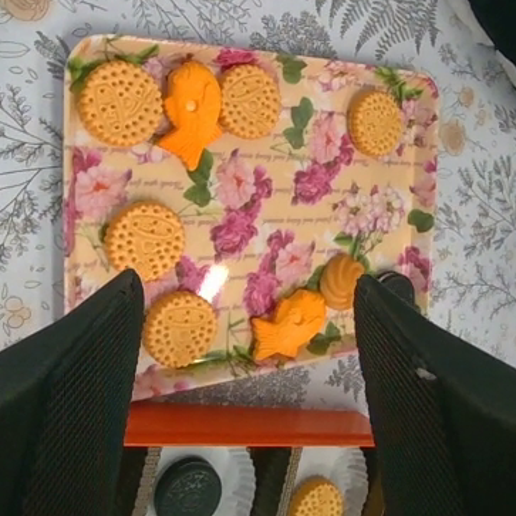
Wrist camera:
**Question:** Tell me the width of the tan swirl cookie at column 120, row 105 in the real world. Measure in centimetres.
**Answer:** About 4.6 centimetres.

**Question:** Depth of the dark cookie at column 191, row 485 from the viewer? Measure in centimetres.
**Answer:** About 39.3 centimetres from the camera.

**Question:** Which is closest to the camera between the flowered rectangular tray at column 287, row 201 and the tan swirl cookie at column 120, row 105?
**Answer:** The tan swirl cookie, it seems.

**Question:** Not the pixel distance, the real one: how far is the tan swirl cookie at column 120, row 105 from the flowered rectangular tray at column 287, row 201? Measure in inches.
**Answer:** 5.5 inches

